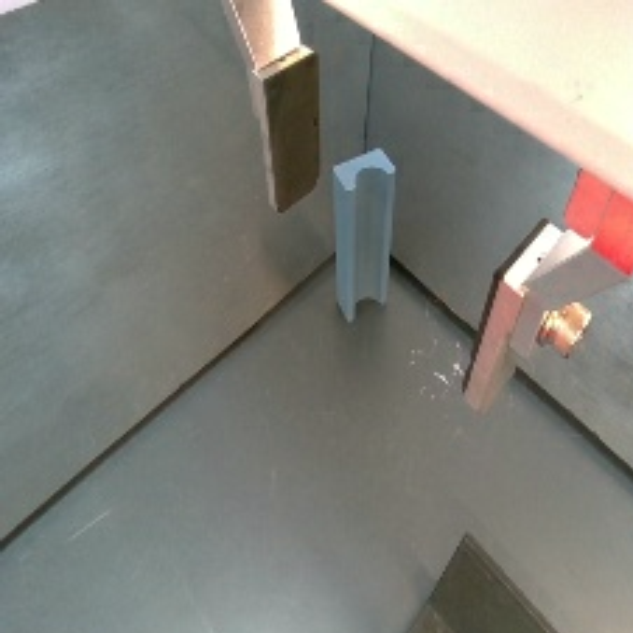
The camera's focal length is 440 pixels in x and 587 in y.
The arch at 365,233 width? Answer in a sentence.
Answer: The width across the arch at 365,233 works out to 41 millimetres.
depth from camera for the arch at 365,233
Answer in a sentence.
Answer: Seen from the camera, the arch at 365,233 lies at a depth of 345 millimetres.
